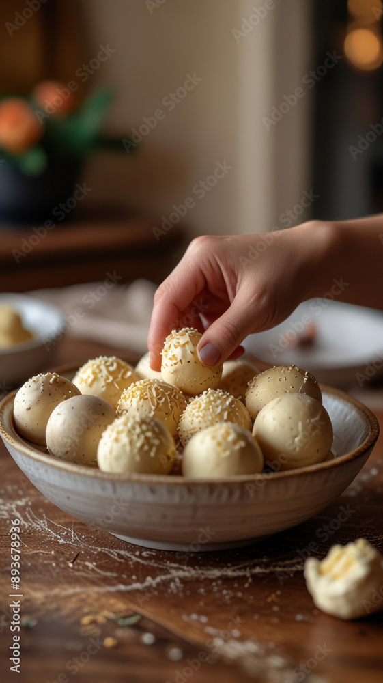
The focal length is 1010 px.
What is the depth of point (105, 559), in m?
0.66
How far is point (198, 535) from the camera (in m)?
0.63
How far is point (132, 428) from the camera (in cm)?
62.7
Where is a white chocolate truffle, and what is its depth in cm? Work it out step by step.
Pixel: (222, 453)
Edge pixels: (182, 456), (260, 449)
Apparent span = sqrt((260 - 182)^2 + (456 - 449)^2) = 78 px
True span ≈ 4.8 cm
Depth = focal length * true span / apparent span = 1010 * 4.8 / 78 = 62.2 cm
